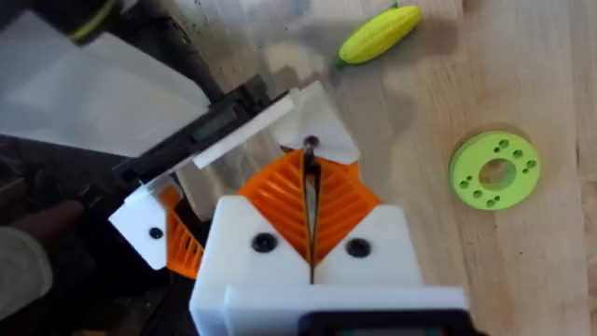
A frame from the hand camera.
### I'm trying to tell which is farther from the camera, the flat green disc or the yellow vegetable.
the flat green disc

### Width of the flat green disc please.
9.0 cm

### From the flat green disc at (493,170), how far is the yellow vegetable at (379,34)?
20.0 cm

### How far away from the viewer does the plain white holder sit?
20.6 cm

